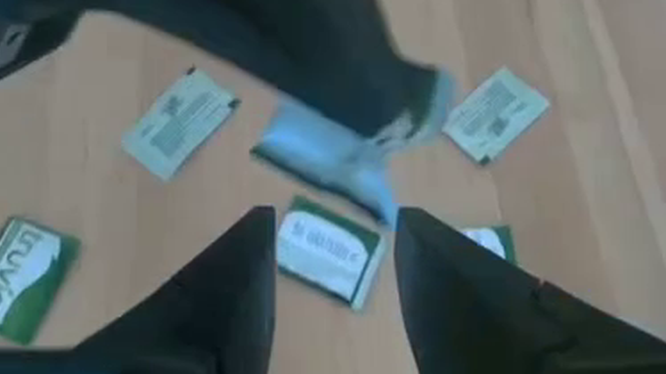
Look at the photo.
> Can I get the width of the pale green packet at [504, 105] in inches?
1.3in
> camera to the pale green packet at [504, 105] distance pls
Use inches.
13.0in
